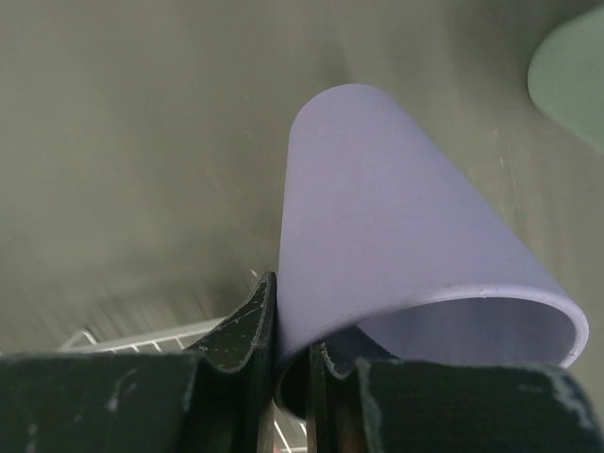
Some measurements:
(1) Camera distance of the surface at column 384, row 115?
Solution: 14.7 centimeters
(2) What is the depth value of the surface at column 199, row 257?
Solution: 35.2 centimeters
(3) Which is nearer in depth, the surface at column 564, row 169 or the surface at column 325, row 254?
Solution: the surface at column 325, row 254
